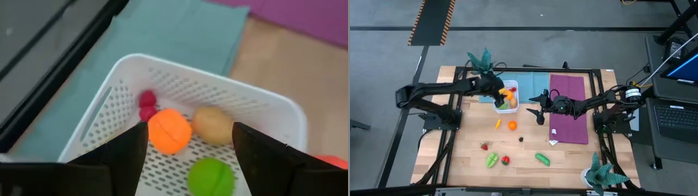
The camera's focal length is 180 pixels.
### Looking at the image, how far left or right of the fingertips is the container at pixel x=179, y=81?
left: 0.006 meters

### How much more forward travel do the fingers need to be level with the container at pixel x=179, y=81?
0.106 meters

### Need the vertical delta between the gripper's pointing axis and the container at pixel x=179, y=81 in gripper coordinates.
up: 0.004 meters

